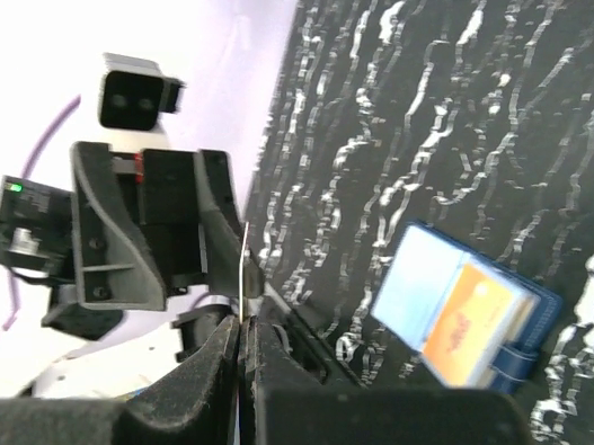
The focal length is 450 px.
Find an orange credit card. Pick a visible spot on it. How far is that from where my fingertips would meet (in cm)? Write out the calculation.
Where the fingertips would meet: at (242, 322), depth ≈ 14.9 cm
Orange credit card: at (477, 306), depth ≈ 32.3 cm
Ahead = object depth - fingertip depth = 32.3 - 14.9 = 17.4 cm
Right of the fingertips ≈ 16.2 cm
Down from the fingertips ≈ 0.9 cm
Distance = sqrt(ahead^2 + right^2 + down^2) = sqrt(17.4^2 + 16.2^2 + 0.9^2) = 23.8 cm
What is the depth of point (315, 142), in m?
0.592
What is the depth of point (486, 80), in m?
0.356
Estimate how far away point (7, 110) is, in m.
0.615
